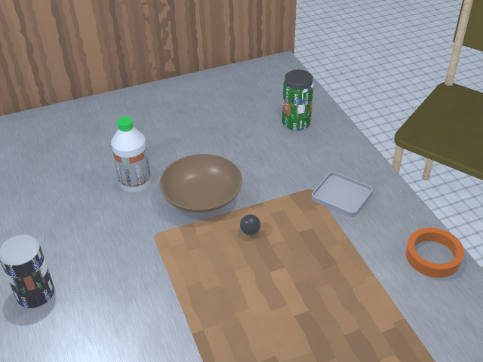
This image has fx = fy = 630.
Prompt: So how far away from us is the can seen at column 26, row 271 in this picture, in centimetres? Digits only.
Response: 102

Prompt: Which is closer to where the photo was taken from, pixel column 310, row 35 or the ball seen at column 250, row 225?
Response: ball seen at column 250, row 225

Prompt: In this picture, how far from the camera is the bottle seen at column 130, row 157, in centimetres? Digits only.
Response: 124

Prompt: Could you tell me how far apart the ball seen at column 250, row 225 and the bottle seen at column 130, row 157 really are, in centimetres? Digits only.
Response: 27

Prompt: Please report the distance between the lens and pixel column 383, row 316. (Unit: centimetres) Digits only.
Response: 106

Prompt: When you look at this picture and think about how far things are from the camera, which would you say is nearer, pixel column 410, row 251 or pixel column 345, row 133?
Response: pixel column 410, row 251

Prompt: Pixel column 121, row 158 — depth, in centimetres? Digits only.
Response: 124

